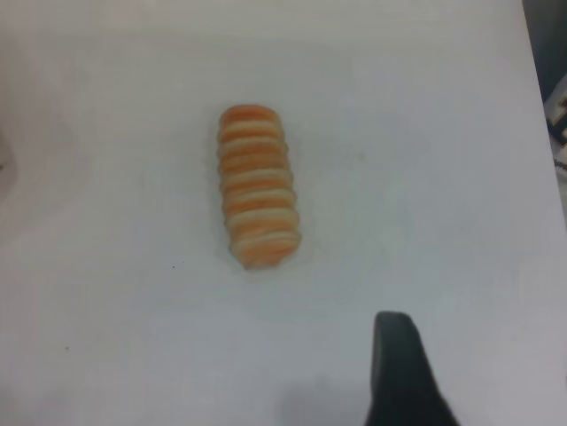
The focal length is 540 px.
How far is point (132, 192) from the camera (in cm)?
47.4
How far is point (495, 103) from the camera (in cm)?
53.5
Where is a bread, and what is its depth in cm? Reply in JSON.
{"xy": [258, 186], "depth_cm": 44.2}
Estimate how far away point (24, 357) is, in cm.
42.5
